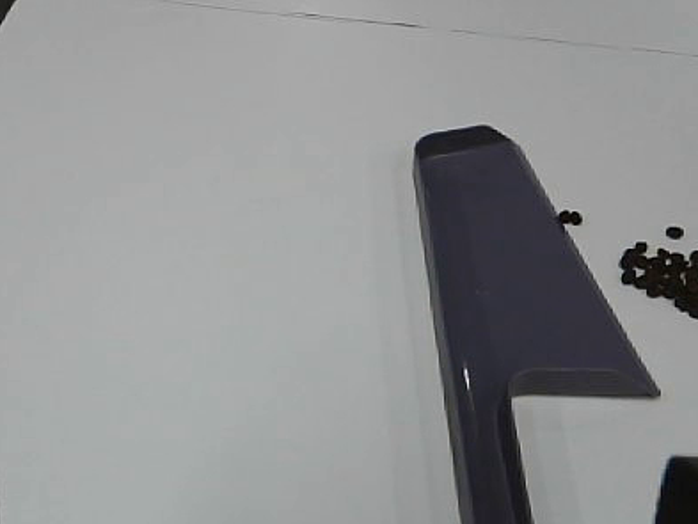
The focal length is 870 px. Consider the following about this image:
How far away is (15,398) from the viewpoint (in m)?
0.405

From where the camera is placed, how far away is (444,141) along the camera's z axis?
0.551 metres

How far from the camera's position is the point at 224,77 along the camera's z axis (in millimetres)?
589

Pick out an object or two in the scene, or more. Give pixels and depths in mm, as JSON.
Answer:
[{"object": "dustpan", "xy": [503, 325], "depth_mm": 454}, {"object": "beans", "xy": [682, 276], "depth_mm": 495}]

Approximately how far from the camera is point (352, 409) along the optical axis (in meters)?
0.416

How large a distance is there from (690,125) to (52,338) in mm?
426

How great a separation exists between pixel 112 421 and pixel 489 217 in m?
0.240

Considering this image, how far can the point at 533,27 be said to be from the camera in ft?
2.165

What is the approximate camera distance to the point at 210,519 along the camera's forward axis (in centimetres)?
37.2

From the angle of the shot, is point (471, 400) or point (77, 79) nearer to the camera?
point (471, 400)

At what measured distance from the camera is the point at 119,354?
1.400 feet

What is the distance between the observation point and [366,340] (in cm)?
44.7

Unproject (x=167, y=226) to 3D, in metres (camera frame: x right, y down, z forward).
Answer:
(-0.101, -0.020, 0.489)

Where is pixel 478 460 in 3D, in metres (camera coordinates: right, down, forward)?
(0.058, 0.090, 0.395)

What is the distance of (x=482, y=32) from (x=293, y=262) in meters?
0.271

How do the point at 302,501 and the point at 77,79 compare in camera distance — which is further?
the point at 77,79

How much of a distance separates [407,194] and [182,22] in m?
0.227

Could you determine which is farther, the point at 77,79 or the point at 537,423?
the point at 77,79
